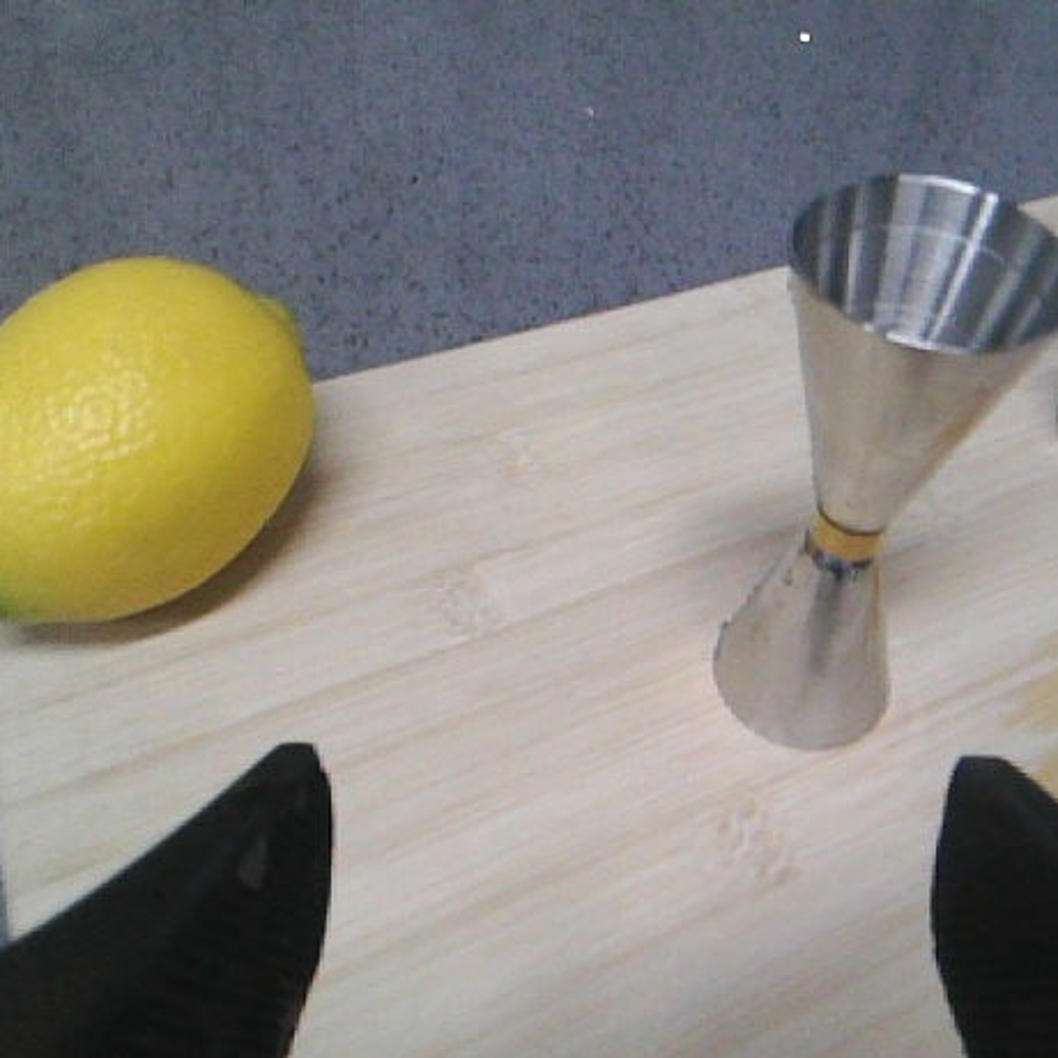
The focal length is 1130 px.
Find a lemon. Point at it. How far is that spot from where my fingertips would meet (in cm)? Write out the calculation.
Where the fingertips would meet: pixel (641, 828), depth: about 11.6 cm
Lemon: pixel (120, 435), depth: about 22.3 cm
Forward = object depth - fingertip depth = 22.3 - 11.6 = 10.7 cm
Right of the fingertips: about -10.2 cm
Down from the fingertips: about -4.7 cm
Total distance = sqrt(forward^2 + right^2 + down^2) = sqrt(10.7^2 + (-10.2)^2 + (-4.7)^2) = 15.5 cm
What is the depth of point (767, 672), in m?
0.248
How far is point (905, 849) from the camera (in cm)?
23.7
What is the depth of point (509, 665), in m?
0.259
